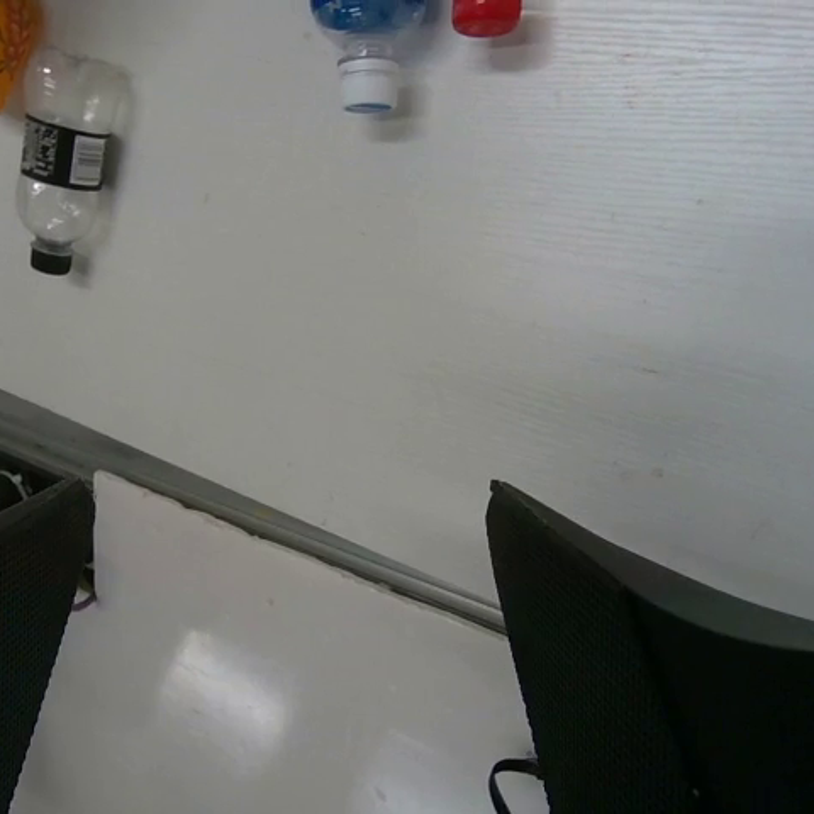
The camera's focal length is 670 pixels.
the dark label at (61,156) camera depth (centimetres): 46
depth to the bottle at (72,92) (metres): 0.44
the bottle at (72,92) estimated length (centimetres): 15
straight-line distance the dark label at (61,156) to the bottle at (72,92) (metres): 0.04
